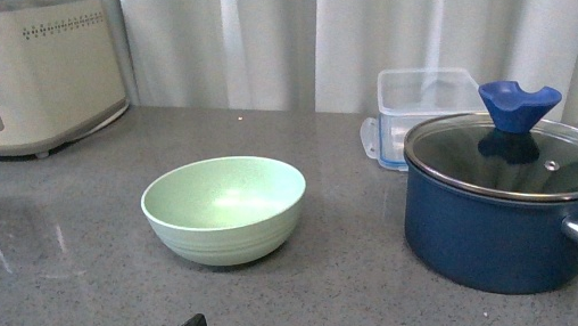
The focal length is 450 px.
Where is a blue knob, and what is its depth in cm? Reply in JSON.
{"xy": [515, 111], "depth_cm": 33.5}
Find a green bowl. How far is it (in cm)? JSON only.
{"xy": [223, 211], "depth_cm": 44.2}
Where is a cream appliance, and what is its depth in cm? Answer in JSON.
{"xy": [54, 82], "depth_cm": 59.1}
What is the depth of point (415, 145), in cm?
37.8
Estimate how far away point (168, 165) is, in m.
0.577
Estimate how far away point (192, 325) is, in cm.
9.2
